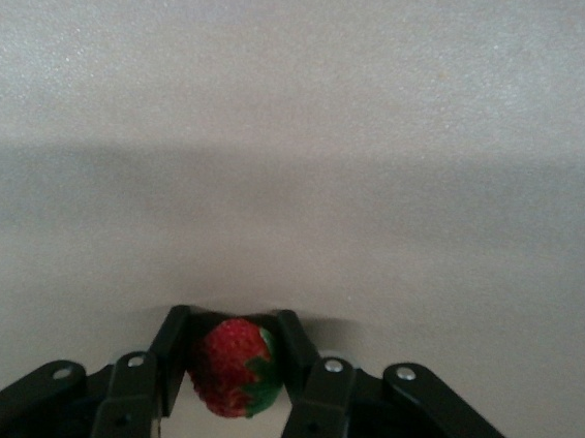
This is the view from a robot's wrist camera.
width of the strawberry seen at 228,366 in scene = 3.3 centimetres.
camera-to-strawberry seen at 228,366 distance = 13.5 centimetres.
